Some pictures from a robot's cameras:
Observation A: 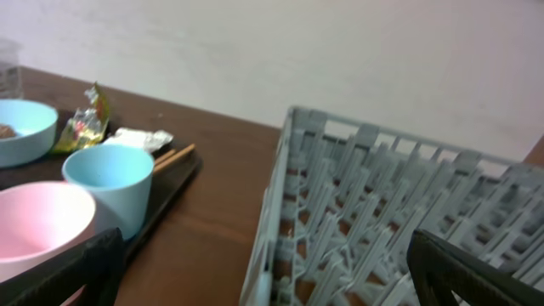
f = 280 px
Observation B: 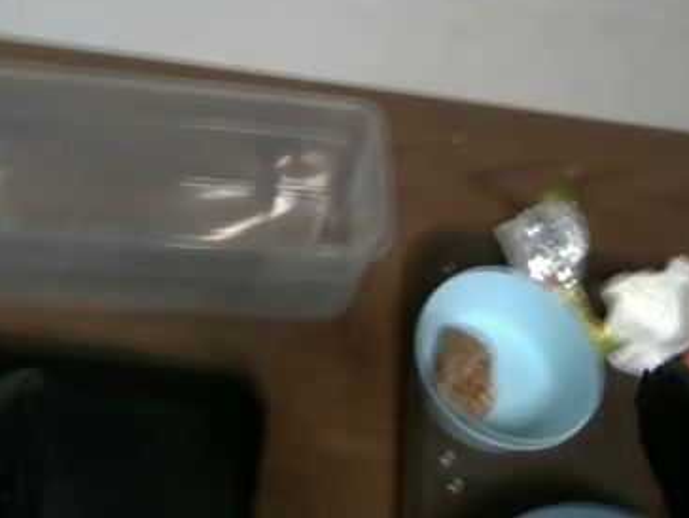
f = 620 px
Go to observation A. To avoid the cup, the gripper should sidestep right.
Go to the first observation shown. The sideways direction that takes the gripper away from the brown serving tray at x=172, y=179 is right.
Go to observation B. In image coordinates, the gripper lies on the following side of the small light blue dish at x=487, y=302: left.
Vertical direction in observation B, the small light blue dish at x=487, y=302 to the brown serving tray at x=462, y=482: down.
